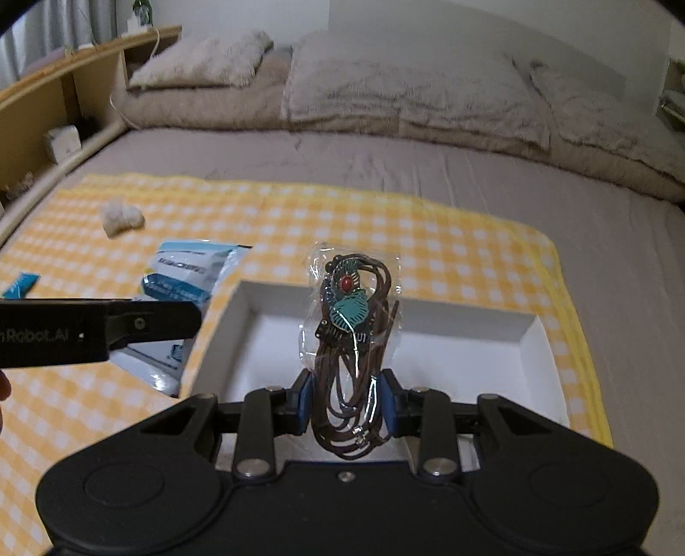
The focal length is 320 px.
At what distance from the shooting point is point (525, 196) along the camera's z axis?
55.5 centimetres

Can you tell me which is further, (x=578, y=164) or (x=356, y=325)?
(x=578, y=164)

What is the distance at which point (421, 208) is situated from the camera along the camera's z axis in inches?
18.88

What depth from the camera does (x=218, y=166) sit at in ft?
1.842

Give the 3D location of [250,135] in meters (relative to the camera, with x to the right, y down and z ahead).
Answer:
(-0.240, -0.391, 0.673)

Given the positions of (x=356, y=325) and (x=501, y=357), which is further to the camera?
(x=501, y=357)

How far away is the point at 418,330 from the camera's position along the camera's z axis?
12.76 inches

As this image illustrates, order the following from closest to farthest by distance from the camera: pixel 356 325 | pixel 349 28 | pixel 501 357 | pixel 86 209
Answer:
pixel 356 325 < pixel 501 357 < pixel 86 209 < pixel 349 28

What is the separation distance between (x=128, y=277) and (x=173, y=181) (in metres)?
0.239

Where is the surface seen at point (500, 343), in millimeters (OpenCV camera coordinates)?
(166, 51, 324)

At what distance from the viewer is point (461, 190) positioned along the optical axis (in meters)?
0.544

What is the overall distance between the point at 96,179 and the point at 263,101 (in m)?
0.443

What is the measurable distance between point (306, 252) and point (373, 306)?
270 mm

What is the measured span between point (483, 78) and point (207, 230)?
0.778 m

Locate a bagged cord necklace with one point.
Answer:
(353, 334)

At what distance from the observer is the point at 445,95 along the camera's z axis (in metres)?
0.646

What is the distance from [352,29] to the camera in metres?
0.762

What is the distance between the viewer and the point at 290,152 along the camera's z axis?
609mm
